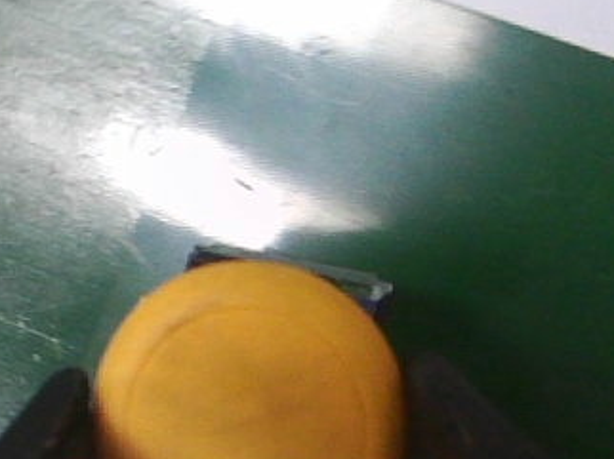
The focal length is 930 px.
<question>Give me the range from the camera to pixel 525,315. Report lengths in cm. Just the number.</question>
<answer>22.2</answer>
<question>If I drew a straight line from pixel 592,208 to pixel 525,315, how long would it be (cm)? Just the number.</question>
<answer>2.9</answer>
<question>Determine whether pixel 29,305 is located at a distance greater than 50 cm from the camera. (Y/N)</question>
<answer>N.</answer>
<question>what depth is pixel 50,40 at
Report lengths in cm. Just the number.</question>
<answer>23.0</answer>
